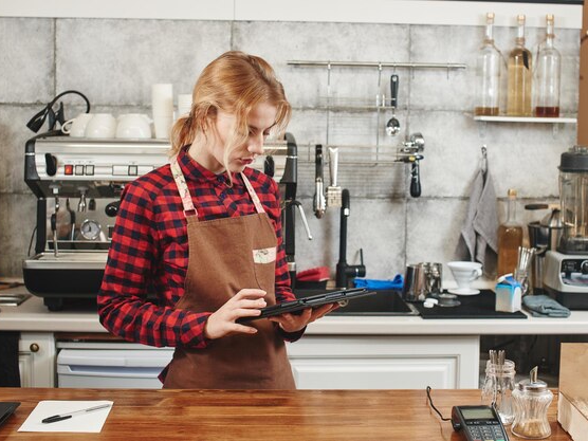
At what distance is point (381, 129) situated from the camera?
3725 mm

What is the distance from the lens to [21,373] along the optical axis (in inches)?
121

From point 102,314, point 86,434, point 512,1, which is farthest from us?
point 512,1

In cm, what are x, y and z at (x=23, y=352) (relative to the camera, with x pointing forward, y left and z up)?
(306, 98, -48)

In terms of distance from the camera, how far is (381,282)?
359cm

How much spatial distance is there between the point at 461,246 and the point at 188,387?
197 cm

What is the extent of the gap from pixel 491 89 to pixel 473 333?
1159 millimetres

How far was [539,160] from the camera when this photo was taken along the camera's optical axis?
149 inches

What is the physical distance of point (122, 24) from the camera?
3614 millimetres

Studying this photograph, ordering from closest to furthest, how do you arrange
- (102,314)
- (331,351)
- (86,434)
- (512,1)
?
(86,434) < (102,314) < (331,351) < (512,1)

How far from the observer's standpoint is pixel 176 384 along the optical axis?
213 cm

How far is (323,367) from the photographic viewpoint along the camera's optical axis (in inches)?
121

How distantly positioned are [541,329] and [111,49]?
2110mm

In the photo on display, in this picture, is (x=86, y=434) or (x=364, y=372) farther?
(x=364, y=372)

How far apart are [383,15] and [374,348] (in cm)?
148

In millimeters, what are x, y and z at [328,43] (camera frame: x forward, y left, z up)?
(3663, -150, 768)

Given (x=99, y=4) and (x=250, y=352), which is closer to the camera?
(x=250, y=352)

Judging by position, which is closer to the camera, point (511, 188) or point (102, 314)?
point (102, 314)

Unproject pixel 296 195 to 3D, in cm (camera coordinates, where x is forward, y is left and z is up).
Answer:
(371, -1, 11)

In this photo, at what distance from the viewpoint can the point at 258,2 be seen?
361 centimetres

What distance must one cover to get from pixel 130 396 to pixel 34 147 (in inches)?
57.6

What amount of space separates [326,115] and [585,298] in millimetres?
1323

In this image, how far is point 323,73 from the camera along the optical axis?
3.68 m
